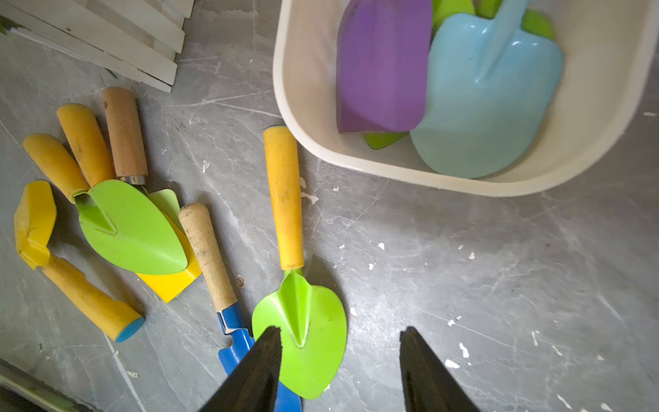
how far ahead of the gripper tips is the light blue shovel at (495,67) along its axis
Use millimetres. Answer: 100 mm
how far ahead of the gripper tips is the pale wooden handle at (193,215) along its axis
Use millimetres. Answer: 111 mm
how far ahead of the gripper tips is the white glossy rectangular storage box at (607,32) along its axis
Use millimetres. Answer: 63 mm
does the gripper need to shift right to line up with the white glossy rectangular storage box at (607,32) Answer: yes
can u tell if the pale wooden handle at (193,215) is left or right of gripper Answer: left
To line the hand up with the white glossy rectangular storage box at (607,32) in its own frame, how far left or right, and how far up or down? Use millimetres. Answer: 120 mm to the right / 107 mm up
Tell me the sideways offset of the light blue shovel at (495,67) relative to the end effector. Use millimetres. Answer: 96 mm to the right
